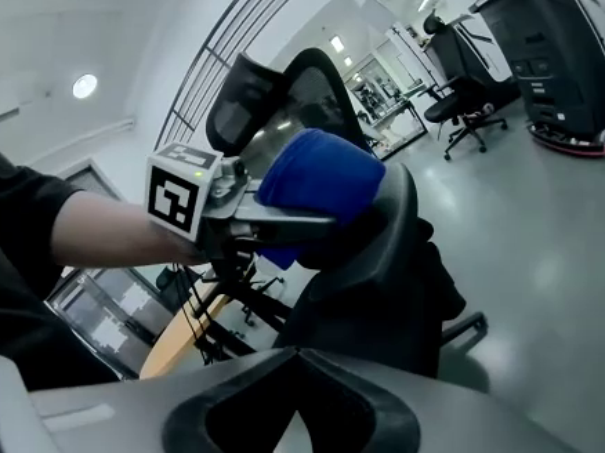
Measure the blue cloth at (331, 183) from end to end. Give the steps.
Real size ≈ 9.9 cm
Edge pixels: (277, 160), (372, 201)
Size in the image = √((372 − 277)² + (201 − 160)²) = 103 px
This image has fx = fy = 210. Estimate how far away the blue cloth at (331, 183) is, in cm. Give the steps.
Distance from the camera = focal length × real size ÷ size in the image = 210 × 9.9 ÷ 103 = 20.2 cm
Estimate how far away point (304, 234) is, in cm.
20.2
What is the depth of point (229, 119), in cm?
58.1
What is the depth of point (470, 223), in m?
1.072
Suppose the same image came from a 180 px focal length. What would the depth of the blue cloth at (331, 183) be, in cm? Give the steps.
Distance from the camera = focal length × real size ÷ size in the image = 180 × 9.9 ÷ 103 = 17.3 cm
